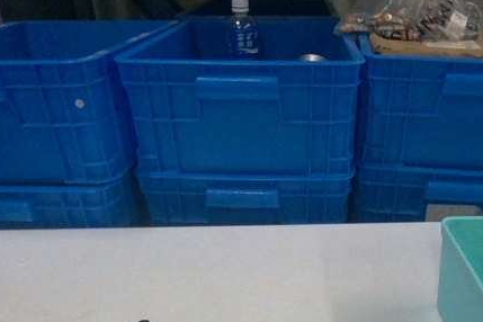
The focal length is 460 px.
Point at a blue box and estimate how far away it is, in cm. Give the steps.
Position in the image: (212, 114)
Endpoints: (130, 96), (356, 96)
Size in pixels = 356 - 130 = 226 px
Actual size ≈ 29.3 cm
Depth = focal length · actual size / size in pixels = 460 · 29.3 / 226 = 59.6 cm
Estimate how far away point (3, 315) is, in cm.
47.0
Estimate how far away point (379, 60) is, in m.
0.601
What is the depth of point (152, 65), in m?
0.563
